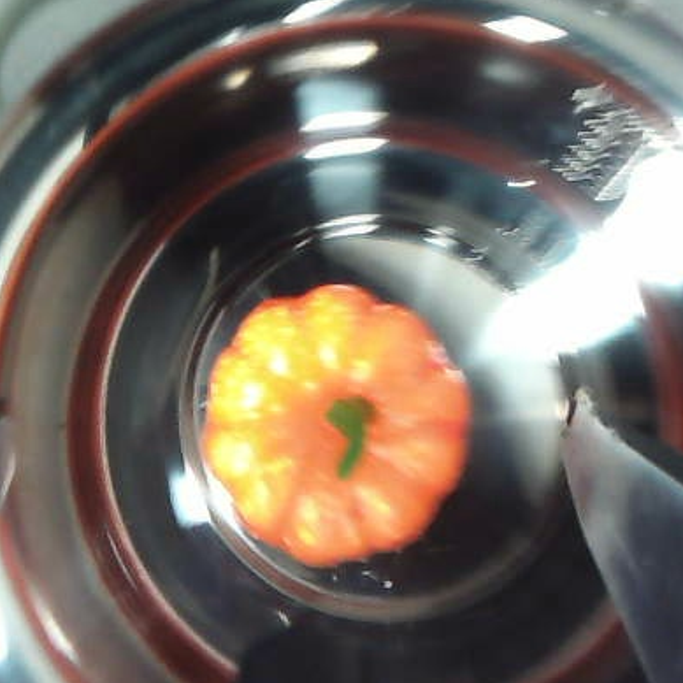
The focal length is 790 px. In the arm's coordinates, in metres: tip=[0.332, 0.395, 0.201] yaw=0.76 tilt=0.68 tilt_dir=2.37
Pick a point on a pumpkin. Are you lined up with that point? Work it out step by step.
Pumpkin: at (339, 424)
Where the gripper would land, going straight down: (296, 454)
Gap right in the picture ≈ 0.011 m
Gap up in the picture ≈ 0.007 m
Picture right, in the arm's axes = (cos(yaw), sin(yaw)) = (cos(0.76), sin(0.76)) = (0.725, 0.689)
Picture up, in the arm's axes = (-sin(yaw), cos(yaw)) = (-0.689, 0.725)
Move = gap right × picture right + gap up × picture up = 0.011 × (0.725, 0.689) + 0.007 × (-0.689, 0.725) = (0.003, 0.013) m
New position = tip + move = (0.332, 0.395) + (0.003, 0.013) = (0.335, 0.408) m
Length of the move = √(0.003² + 0.013²) = 0.013 m
Lined up (within 0.02 m)? 0.013 < 0.02, so yes
